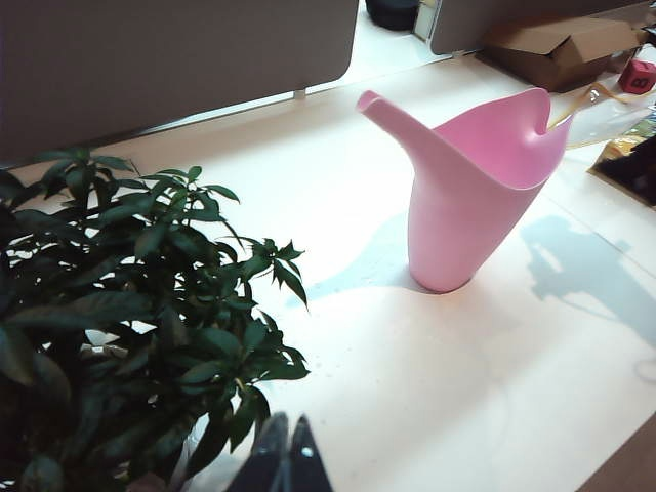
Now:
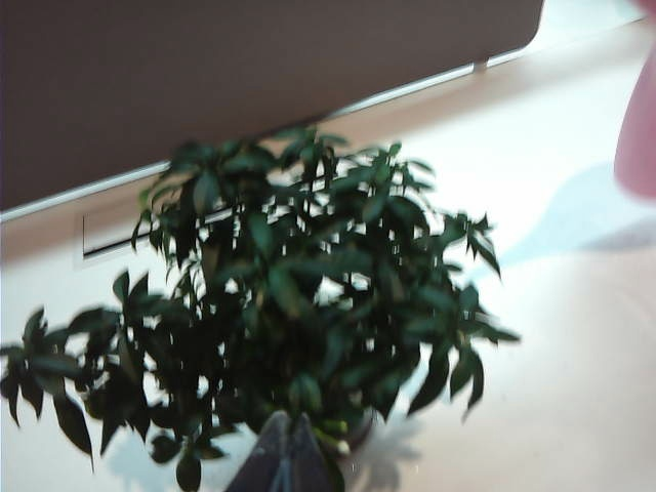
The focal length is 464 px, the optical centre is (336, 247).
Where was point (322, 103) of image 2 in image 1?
[132, 117]
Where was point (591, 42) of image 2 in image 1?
[394, 81]
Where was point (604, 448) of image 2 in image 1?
[410, 454]
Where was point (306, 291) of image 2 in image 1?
[54, 347]
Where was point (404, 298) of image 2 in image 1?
[185, 342]
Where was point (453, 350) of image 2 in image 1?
[237, 394]
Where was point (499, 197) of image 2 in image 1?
[317, 220]
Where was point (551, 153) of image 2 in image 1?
[362, 179]
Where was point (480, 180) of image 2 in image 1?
[299, 204]
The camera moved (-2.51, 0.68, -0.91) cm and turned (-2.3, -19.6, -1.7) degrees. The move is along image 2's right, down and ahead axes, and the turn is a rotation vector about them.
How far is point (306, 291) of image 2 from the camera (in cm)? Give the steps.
Same point in image 1: (54, 347)
Lens distortion: small
Corrected for the turn = (54, 347) rotated by (2.3, 19.6, 1.7) degrees = (239, 311)
Shift in x = 239 - 306 = -67 px
Pixels from centre = 239 - 336 = -97 px
Depth = (focal length · move right - pixels from centre · move ahead) / shift = (464 · (-2.51) - (-97) · (-0.91)) / (-67) = (-1164.64 - 88.27) / (-67) = -1252.91 / (-67) = 18.7 cm
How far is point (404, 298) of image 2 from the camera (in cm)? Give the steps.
Same point in image 1: (185, 342)
Lens distortion: small
Corrected for the turn = (185, 342) rotated by (2.3, 19.6, 1.7) degrees = (347, 316)
Shift in x = 347 - 404 = -57 px
Pixels from centre = 347 - 336 = 11 px
Depth = (focal length · move right - pixels from centre · move ahead) / shift = (464 · (-2.51) - 11 · (-0.91)) / (-57) = (-1164.64 - (-10.01)) / (-57) = -1154.63 / (-57) = 20.3 cm
